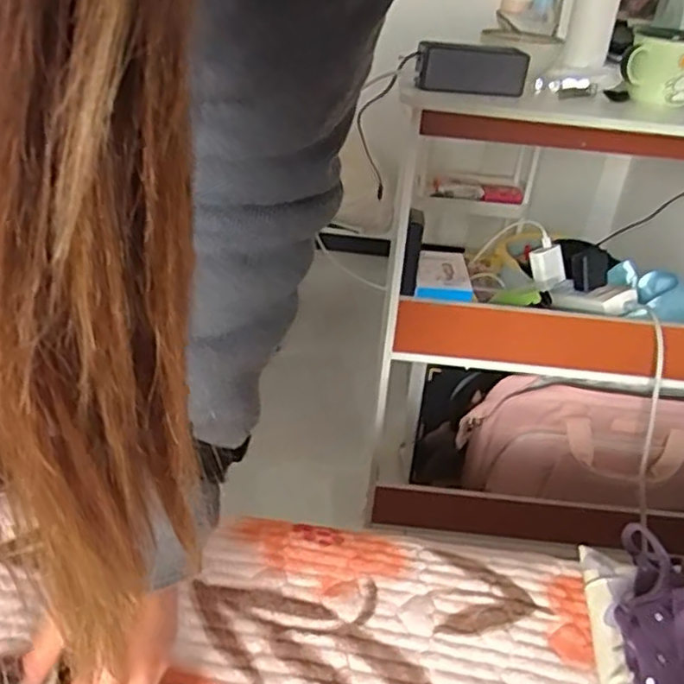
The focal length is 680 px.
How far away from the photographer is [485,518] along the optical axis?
1109 mm

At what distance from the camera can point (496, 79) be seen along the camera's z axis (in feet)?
2.65

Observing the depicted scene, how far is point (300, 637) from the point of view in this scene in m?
0.55

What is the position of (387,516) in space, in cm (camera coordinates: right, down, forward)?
(7.4, 28.4, 110.4)

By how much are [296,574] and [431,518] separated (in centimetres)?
55.2

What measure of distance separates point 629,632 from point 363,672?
208mm

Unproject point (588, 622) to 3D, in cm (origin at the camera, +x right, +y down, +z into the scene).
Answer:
(21.2, 24.1, 58.1)

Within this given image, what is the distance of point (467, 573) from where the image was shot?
60.9cm

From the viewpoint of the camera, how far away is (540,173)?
1785 mm

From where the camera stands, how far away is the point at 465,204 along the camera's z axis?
1.69 m

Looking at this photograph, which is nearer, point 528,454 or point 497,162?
point 528,454

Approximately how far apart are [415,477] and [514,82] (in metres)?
0.67

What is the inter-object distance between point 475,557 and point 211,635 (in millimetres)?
249

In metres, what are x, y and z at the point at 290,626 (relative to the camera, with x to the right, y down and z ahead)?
(-0.042, 0.234, 0.555)

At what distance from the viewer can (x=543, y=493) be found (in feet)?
3.50

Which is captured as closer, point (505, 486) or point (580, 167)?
point (505, 486)

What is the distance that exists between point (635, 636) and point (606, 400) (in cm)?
55.2

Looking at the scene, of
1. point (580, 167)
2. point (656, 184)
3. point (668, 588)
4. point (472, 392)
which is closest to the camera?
point (668, 588)

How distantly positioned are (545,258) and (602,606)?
25.41 inches

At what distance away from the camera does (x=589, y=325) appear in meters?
0.98

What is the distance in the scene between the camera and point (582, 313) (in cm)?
99.2

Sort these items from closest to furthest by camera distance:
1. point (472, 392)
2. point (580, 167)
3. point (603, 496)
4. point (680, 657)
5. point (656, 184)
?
point (680, 657), point (603, 496), point (472, 392), point (656, 184), point (580, 167)

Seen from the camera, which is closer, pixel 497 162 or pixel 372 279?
pixel 372 279
